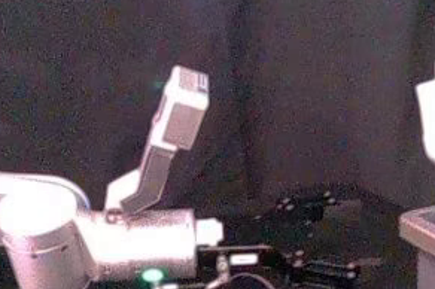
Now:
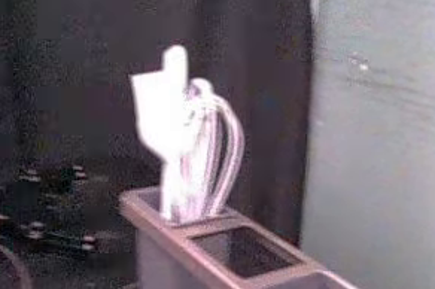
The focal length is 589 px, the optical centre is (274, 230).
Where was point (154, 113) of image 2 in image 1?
out of view
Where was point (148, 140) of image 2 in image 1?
[433, 154]
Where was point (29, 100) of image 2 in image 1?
[255, 137]
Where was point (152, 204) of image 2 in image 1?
out of view
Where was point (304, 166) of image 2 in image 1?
out of view
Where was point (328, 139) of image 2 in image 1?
out of view
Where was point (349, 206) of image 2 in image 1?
out of view
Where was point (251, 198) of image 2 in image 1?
out of view
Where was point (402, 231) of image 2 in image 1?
out of view
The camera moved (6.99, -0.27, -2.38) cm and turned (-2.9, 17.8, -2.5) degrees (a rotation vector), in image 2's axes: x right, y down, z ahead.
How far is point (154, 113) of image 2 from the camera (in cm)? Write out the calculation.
Same point in image 1: out of view, so can't triangulate
Estimated depth: about 38.1 cm
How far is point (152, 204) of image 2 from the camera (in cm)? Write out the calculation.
Same point in image 1: out of view, so can't triangulate
Estimated depth: about 42.1 cm
